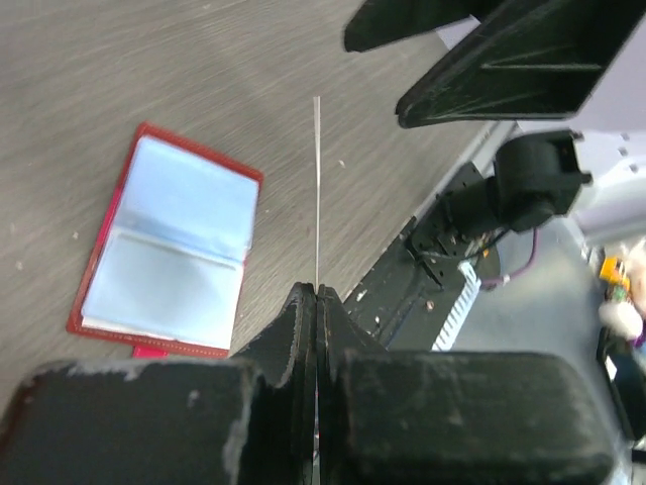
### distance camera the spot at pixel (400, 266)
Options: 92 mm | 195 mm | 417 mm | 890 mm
417 mm

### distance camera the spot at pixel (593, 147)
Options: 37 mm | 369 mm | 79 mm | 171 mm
369 mm

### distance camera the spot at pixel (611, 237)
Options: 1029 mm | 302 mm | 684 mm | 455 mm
684 mm

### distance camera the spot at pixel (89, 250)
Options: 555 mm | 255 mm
255 mm

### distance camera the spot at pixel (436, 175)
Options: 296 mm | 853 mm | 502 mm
502 mm

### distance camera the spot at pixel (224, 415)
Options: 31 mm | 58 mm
31 mm

